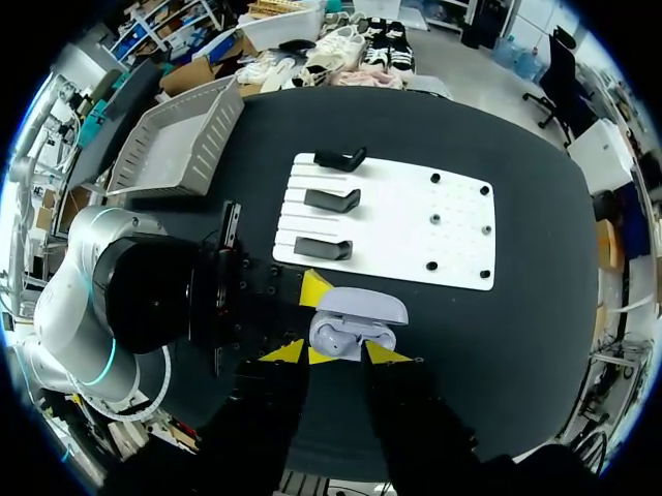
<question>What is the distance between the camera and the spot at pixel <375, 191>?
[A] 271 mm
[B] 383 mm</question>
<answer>[A]</answer>
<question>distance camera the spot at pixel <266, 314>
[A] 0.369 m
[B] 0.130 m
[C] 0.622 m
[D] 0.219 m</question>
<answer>[B]</answer>
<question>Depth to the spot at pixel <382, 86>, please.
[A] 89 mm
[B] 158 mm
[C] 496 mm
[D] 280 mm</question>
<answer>[C]</answer>
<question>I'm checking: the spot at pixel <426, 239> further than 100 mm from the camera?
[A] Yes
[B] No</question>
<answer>[A]</answer>
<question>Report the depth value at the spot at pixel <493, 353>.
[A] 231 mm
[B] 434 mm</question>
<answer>[A]</answer>
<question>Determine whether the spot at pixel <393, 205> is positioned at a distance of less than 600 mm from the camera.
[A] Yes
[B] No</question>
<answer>[A]</answer>
